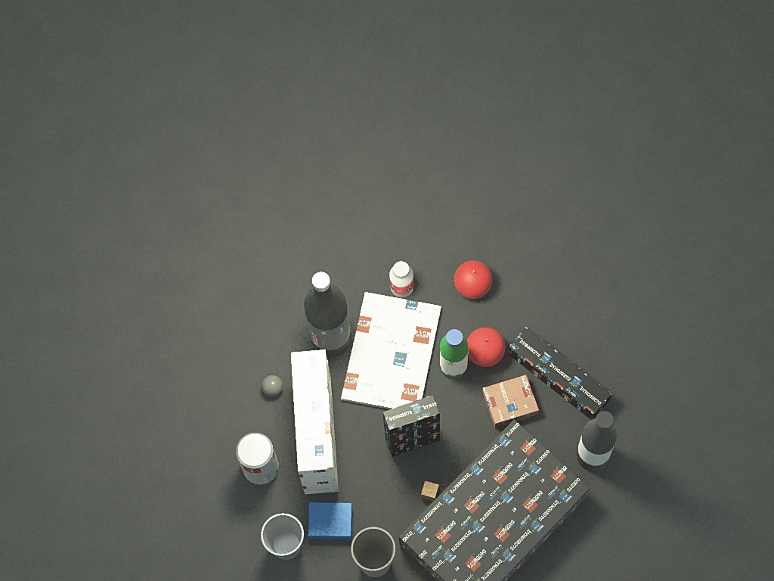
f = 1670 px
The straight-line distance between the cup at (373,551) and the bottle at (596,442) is 45 centimeters.
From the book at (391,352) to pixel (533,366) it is 27 centimeters.
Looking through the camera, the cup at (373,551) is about 300 centimeters away.
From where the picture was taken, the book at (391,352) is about 313 centimeters away.
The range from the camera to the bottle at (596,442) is 290 centimeters.
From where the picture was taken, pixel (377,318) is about 315 centimeters away.
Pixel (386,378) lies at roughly 311 centimeters from the camera.
